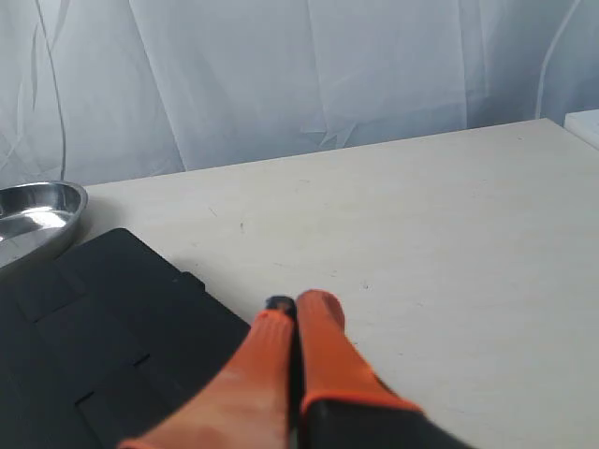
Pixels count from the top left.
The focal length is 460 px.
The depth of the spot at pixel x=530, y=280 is 400mm.
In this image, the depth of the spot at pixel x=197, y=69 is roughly 714mm.
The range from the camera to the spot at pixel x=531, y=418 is 292mm.
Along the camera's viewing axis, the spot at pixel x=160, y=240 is 540mm out.
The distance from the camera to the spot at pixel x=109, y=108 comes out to 749mm.
